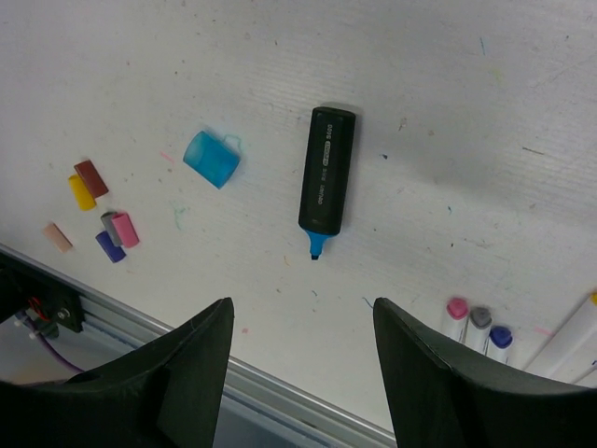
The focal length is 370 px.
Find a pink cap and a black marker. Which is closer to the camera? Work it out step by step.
Pink cap: pixel (121, 219), depth ~ 31.3 cm
Black marker: pixel (332, 125), depth ~ 19.5 cm
Compare the depths: 19.5 < 31.3
Closer: black marker
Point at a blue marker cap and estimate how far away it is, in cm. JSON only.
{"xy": [500, 335], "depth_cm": 22.9}
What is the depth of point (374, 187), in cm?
21.6
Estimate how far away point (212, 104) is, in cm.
22.9
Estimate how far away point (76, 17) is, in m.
0.234
